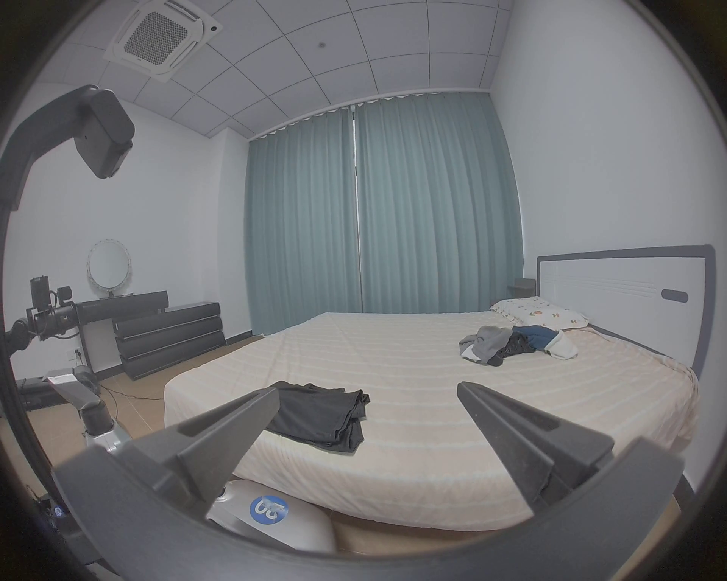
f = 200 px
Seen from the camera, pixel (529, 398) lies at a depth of 41.3 cm.
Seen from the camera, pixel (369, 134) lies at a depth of 186.3 cm.
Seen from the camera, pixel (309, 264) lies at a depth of 218.8 cm.
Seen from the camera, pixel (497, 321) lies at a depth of 117.7 cm.
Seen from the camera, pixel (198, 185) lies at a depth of 194.7 cm.
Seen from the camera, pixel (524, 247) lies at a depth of 160.3 cm.
